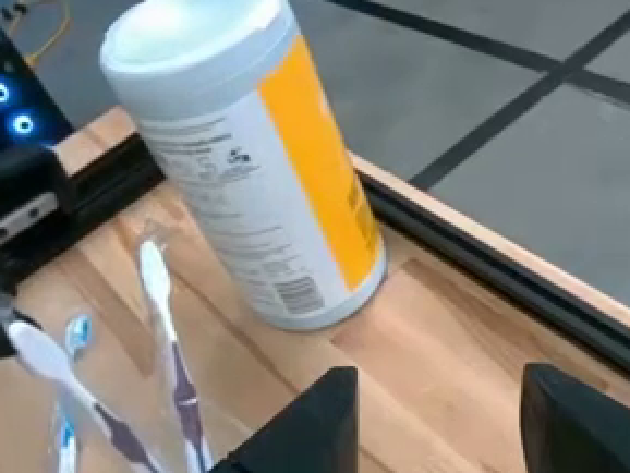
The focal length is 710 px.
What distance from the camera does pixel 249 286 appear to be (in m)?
0.472

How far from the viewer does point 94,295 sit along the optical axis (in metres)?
0.605

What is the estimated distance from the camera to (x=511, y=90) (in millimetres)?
2006

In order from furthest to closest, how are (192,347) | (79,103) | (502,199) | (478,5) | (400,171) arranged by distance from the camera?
1. (79,103)
2. (478,5)
3. (400,171)
4. (502,199)
5. (192,347)

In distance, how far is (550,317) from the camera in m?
0.415

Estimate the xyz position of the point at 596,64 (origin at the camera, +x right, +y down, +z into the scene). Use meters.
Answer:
(0.795, -0.487, 1.966)

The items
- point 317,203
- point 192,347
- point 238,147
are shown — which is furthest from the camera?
point 192,347

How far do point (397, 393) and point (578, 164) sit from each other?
56.71 inches

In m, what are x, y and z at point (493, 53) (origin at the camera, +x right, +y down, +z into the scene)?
(0.551, -0.560, 2.170)

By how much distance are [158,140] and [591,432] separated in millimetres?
344

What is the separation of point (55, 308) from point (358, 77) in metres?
1.857

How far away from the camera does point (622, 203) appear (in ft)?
5.179

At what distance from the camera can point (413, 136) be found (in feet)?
6.596

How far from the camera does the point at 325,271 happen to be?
17.97 inches

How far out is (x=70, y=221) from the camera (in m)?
0.423

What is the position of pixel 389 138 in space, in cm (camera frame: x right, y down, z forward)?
(21.6, -27.9, 204.2)

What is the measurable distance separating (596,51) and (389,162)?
68.9cm

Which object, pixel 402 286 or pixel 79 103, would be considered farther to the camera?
pixel 79 103

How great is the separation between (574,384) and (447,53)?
7.457ft

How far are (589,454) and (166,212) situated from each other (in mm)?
600

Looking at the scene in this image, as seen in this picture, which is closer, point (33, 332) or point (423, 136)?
point (33, 332)

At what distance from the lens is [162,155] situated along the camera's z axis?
40.4 cm

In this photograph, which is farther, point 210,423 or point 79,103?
point 79,103
